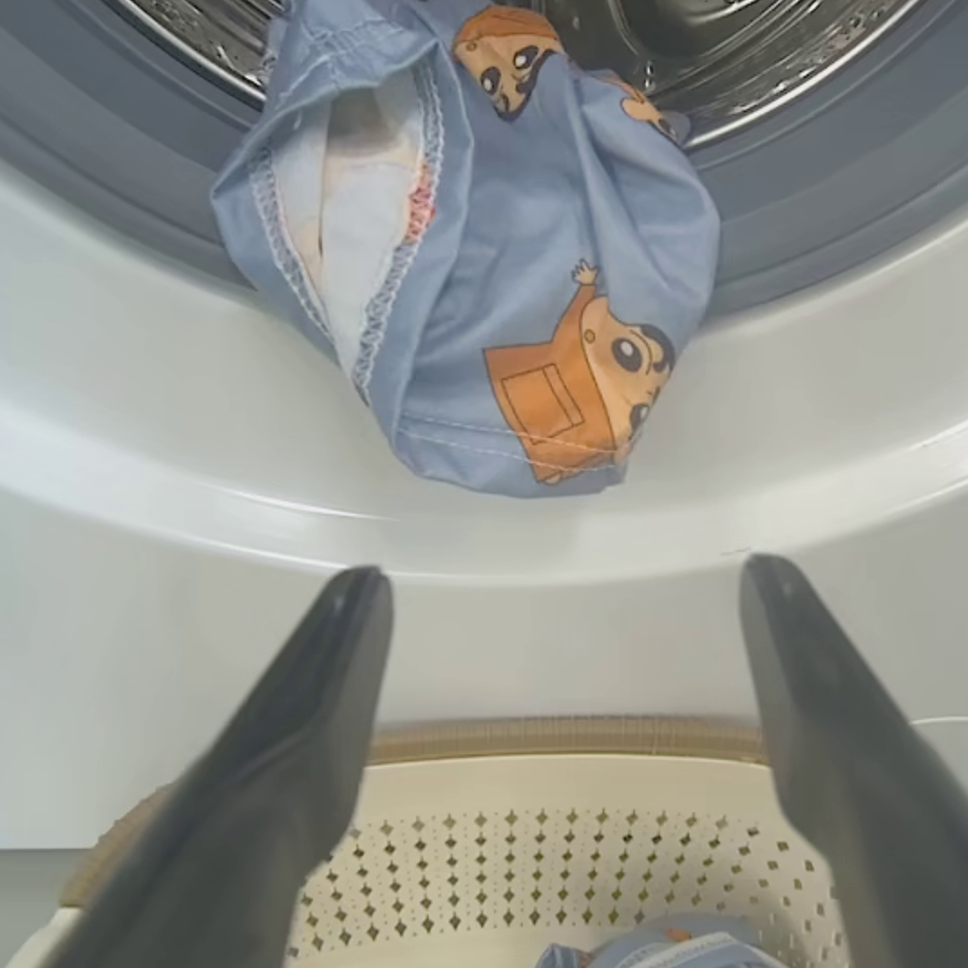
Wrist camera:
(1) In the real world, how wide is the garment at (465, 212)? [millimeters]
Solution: Looks like 114 millimeters.
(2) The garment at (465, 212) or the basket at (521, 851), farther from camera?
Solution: The basket is more distant.
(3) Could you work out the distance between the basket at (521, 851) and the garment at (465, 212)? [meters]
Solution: It's about 0.269 meters.
